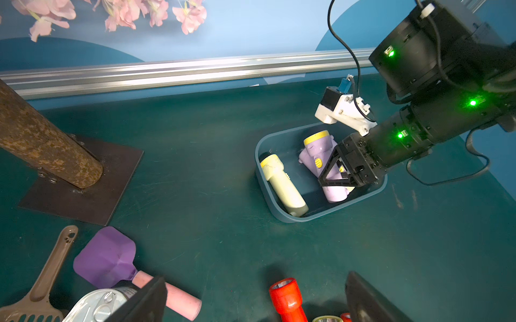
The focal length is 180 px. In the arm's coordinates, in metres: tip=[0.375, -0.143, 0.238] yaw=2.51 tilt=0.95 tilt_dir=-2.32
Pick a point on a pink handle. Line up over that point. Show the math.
Pink handle: pixel (182, 302)
Where the gripper would land: (233, 271)
Gap right in the image ≈ -0.070 m
Gap up in the image ≈ -0.035 m
Image right, in the arm's axes = (cos(yaw), sin(yaw)) = (cos(2.51), sin(2.51)) = (-0.807, 0.590)
Image up, in the arm's axes = (-sin(yaw), cos(yaw)) = (-0.590, -0.807)
Move = gap right × image right + gap up × image up = -0.070 × (-0.807, 0.590) + (-0.035) × (-0.590, -0.807) = (0.077, -0.013) m
New position = tip + move = (0.375, -0.143) + (0.077, -0.013) = (0.452, -0.156) m
Length of the move = √(0.077² + (-0.013)²) = 0.078 m
Lined up already (within 0.02 m)? 0.078 ≥ 0.02, so no
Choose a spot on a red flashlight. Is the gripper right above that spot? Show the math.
Red flashlight: pixel (287, 301)
Where the gripper would land: (233, 271)
Gap right in the image ≈ 0.076 m
Gap up in the image ≈ -0.036 m
Image right, in the arm's axes = (cos(yaw), sin(yaw)) = (cos(2.51), sin(2.51)) = (-0.807, 0.590)
Image up, in the arm's axes = (-sin(yaw), cos(yaw)) = (-0.590, -0.807)
Move = gap right × image right + gap up × image up = 0.076 × (-0.807, 0.590) + (-0.036) × (-0.590, -0.807) = (-0.040, 0.074) m
New position = tip + move = (0.375, -0.143) + (-0.040, 0.074) = (0.335, -0.069) m
Length of the move = √((-0.040)² + 0.074²) = 0.084 m
Lined up (within 0.02 m)? 0.084 ≥ 0.02, so no
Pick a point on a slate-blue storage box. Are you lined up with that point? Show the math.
Slate-blue storage box: pixel (261, 178)
Where the gripper would land: (233, 271)
Gap right in the image ≈ 0.037 m
Gap up in the image ≈ 0.130 m
Image right, in the arm's axes = (cos(yaw), sin(yaw)) = (cos(2.51), sin(2.51)) = (-0.807, 0.590)
Image up, in the arm's axes = (-sin(yaw), cos(yaw)) = (-0.590, -0.807)
Move = gap right × image right + gap up × image up = 0.037 × (-0.807, 0.590) + 0.130 × (-0.590, -0.807) = (-0.107, -0.083) m
New position = tip + move = (0.375, -0.143) + (-0.107, -0.083) = (0.268, -0.226) m
Length of the move = √((-0.107)² + (-0.083)²) = 0.135 m
Lined up (within 0.02 m)? 0.135 ≥ 0.02, so no
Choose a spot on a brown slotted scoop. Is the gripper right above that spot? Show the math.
Brown slotted scoop: pixel (45, 279)
Where the gripper would land: (233, 271)
Gap right in the image ≈ -0.256 m
Gap up in the image ≈ -0.009 m
Image right, in the arm's axes = (cos(yaw), sin(yaw)) = (cos(2.51), sin(2.51)) = (-0.807, 0.590)
Image up, in the arm's axes = (-sin(yaw), cos(yaw)) = (-0.590, -0.807)
Move = gap right × image right + gap up × image up = -0.256 × (-0.807, 0.590) + (-0.009) × (-0.590, -0.807) = (0.212, -0.144) m
New position = tip + move = (0.375, -0.143) + (0.212, -0.144) = (0.587, -0.287) m
Length of the move = √(0.212² + (-0.144)²) = 0.256 m
Lined up (within 0.02 m)? 0.256 ≥ 0.02, so no
